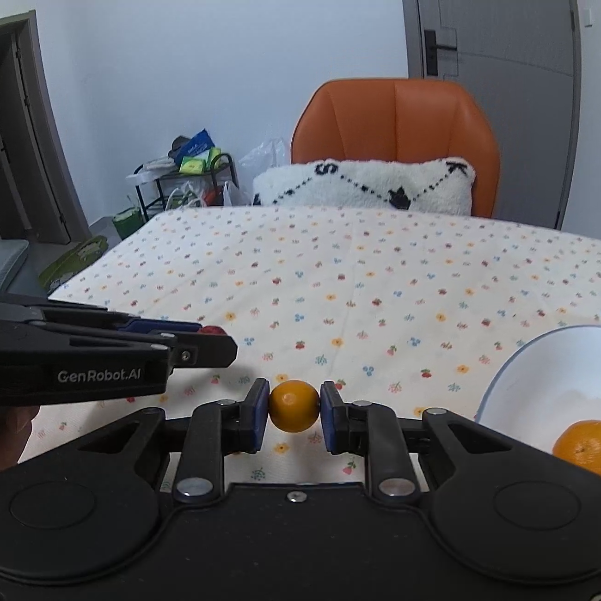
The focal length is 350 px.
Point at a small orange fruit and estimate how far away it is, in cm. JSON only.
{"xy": [293, 399], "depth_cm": 12.3}
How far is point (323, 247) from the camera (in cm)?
34.5
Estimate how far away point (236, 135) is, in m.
1.80
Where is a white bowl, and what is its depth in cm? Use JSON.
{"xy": [573, 374], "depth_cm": 15.9}
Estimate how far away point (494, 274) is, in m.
0.28
